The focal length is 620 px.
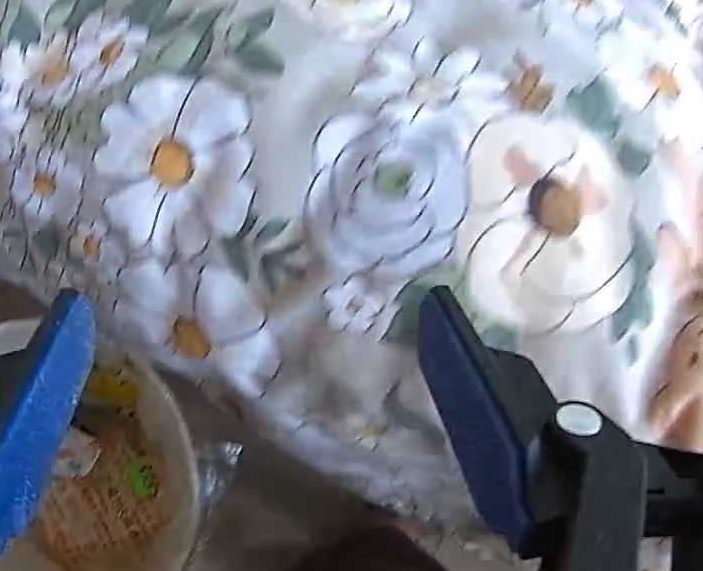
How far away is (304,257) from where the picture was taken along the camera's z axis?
239 mm

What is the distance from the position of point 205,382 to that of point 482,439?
0.735 feet

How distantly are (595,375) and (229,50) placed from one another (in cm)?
20.5

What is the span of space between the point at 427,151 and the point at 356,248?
0.158ft

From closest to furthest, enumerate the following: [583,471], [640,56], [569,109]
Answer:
1. [583,471]
2. [569,109]
3. [640,56]

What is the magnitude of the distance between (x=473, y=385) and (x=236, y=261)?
161 mm

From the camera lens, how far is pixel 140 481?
2.161 ft

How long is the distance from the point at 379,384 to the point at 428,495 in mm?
184

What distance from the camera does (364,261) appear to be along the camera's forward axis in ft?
0.772

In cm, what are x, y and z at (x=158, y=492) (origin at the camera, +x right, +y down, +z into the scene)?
(-21.0, 24.8, 65.9)

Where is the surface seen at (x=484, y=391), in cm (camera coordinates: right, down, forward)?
(2.1, 1.7, 9.6)

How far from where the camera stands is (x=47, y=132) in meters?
0.244

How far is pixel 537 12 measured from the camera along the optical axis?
284mm

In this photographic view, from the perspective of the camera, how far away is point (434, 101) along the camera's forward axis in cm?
24.6

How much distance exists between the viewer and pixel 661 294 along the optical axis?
0.245m

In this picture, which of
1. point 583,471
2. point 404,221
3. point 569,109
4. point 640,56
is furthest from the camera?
point 640,56

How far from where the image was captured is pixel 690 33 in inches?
12.93

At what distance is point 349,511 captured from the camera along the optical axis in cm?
71.5

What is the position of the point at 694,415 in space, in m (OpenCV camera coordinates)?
(0.151, 0.064, 0.236)

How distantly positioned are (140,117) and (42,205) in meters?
0.068

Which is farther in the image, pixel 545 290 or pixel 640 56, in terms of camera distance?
pixel 640 56

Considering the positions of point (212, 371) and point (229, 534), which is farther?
point (229, 534)
